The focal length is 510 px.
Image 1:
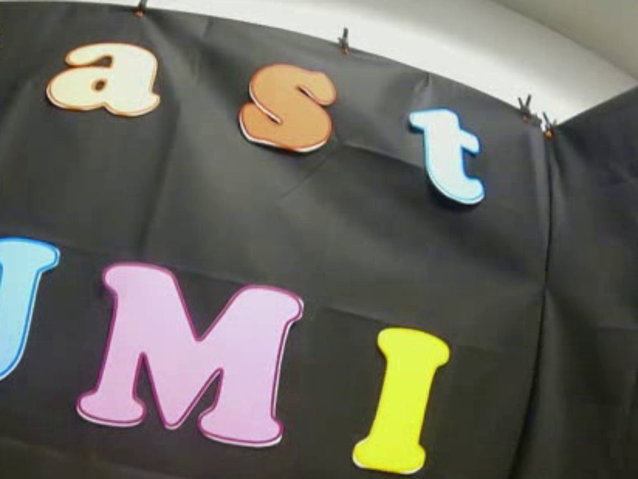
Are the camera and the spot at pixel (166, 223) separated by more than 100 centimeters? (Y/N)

N

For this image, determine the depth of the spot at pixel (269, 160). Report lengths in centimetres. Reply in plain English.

96.0 centimeters from the camera.

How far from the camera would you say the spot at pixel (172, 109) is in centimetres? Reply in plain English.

I'd say 94.6 centimeters.

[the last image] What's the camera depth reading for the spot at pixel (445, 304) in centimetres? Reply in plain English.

Its depth is about 95.6 centimeters.

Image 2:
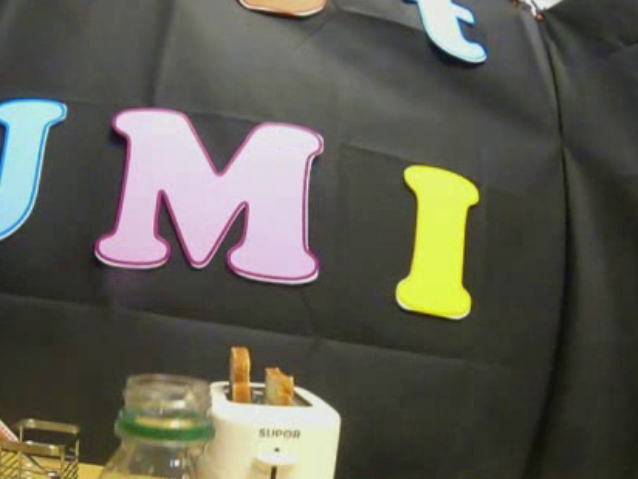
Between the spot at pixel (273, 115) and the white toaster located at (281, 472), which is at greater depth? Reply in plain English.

The more distant is the spot at pixel (273, 115).

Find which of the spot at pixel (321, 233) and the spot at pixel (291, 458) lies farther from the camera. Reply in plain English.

The spot at pixel (321, 233) is the more distant one.

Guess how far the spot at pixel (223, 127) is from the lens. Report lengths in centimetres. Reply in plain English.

Depth: 80.8 centimeters.

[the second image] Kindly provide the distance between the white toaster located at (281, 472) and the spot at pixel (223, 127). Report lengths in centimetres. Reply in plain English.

Approximately 62.4 centimeters.

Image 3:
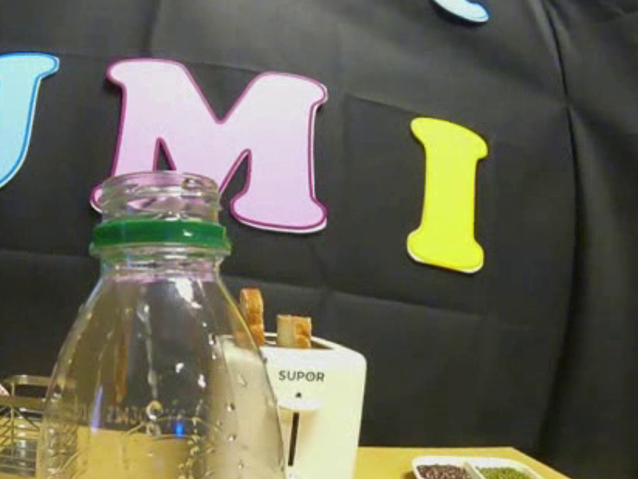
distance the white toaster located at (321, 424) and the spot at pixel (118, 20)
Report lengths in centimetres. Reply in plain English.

They're about 76.9 centimeters apart.

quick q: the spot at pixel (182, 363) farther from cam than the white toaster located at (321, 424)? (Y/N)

N

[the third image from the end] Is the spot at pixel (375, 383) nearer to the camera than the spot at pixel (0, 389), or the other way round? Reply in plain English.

The nearer one is the spot at pixel (0, 389).

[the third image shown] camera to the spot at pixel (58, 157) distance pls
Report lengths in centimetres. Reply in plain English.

Somewhere near 66.3 centimeters.

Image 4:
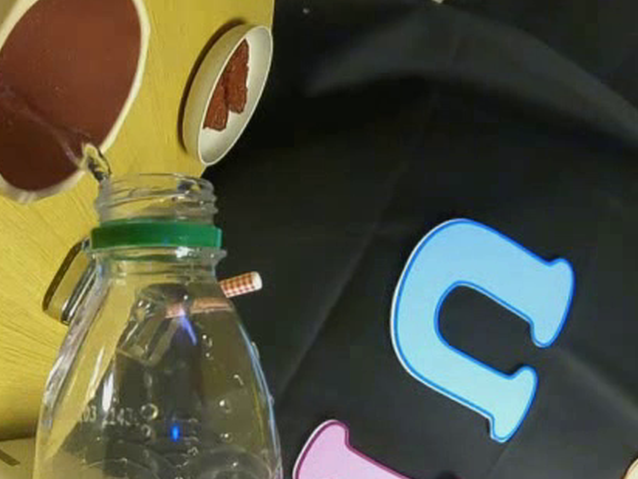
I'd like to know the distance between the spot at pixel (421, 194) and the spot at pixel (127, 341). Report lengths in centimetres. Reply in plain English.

~74.2 centimeters

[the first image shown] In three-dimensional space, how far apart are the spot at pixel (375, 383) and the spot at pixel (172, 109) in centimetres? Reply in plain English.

approx 69.5 centimeters

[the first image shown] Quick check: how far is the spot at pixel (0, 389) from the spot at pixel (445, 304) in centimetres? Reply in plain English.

Somewhere around 81.4 centimeters.

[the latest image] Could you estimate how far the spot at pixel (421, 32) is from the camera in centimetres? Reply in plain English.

Its depth is about 90.7 centimeters.

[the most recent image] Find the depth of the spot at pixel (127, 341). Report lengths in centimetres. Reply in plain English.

Close to 9.4 centimeters.

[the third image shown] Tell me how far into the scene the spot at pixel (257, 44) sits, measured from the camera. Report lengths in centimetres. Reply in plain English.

79.3 centimeters from the camera.

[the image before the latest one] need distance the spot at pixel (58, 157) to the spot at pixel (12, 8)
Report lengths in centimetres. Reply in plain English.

roughly 37.4 centimeters

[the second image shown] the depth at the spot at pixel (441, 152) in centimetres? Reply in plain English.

Around 91.5 centimeters.

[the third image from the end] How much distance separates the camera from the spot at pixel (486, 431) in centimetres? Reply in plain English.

That's 81.3 centimeters.

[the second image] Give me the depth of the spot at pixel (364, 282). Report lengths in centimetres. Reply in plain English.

The depth is 80.3 centimeters.

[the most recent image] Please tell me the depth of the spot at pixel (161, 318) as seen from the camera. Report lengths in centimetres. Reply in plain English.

Looks like 9.8 centimeters.

